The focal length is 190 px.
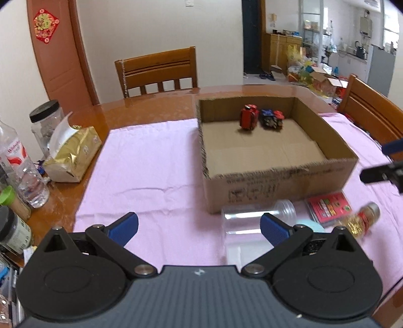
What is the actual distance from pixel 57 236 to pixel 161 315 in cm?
7.0

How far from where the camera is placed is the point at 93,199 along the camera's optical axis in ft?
0.97

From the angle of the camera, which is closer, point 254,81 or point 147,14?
point 147,14

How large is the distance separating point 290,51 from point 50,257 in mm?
4118

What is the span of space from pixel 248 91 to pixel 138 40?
66.56 inches

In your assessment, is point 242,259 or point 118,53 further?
point 118,53

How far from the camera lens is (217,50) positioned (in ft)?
5.76

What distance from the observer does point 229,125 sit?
411mm

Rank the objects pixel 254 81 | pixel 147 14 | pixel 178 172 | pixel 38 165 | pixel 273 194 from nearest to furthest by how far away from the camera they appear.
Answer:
1. pixel 273 194
2. pixel 178 172
3. pixel 38 165
4. pixel 147 14
5. pixel 254 81

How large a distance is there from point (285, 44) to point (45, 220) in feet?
13.64

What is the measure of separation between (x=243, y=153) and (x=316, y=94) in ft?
10.31

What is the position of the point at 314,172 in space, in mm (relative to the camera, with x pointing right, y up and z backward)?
(157, -4, -221)

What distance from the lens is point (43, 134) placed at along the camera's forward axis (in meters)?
0.33

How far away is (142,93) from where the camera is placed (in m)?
0.83

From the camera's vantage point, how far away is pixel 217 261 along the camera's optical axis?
8.41 inches

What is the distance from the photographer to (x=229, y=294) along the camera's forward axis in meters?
0.05

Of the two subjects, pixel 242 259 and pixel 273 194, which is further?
pixel 273 194

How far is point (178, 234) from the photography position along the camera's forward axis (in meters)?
0.25

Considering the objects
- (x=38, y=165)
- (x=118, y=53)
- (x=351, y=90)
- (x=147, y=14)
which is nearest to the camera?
(x=38, y=165)

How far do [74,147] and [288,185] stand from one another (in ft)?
1.31

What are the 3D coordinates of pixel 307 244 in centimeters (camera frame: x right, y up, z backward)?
(5.5, -3.8, -7.9)

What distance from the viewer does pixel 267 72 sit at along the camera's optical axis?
10.680 ft

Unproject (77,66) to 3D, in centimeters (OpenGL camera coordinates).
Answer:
(-132.9, 112.3, -149.5)
